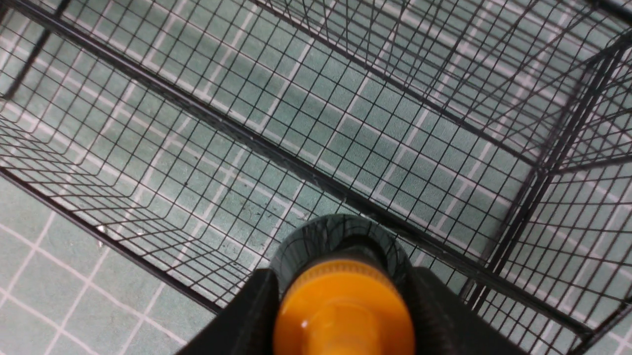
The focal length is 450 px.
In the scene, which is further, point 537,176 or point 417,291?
point 537,176

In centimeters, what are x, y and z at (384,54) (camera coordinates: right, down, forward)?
(4.2, -9.3, 31.8)

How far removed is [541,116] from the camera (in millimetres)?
312

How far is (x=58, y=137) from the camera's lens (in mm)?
340

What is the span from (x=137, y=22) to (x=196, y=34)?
46 mm

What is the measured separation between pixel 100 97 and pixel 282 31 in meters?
0.145

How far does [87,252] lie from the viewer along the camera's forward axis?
324 millimetres

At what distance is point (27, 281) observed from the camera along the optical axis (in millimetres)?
326

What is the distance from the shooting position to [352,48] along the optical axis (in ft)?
1.053

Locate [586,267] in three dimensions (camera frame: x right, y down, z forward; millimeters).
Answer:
(179, 57, 308)

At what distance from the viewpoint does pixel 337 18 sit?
321 millimetres

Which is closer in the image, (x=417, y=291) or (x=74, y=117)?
(x=417, y=291)

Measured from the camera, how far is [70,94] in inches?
13.27

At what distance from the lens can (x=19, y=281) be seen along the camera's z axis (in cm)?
32.6

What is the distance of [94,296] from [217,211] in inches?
4.19

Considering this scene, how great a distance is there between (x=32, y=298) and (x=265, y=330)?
30.7 centimetres

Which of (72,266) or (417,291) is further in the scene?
(72,266)

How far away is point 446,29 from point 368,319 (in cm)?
27.2

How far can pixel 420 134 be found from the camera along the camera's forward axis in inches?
12.24

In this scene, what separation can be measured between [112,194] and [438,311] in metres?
0.297

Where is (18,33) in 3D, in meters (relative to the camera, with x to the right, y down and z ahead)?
(-0.229, -0.114, 0.334)
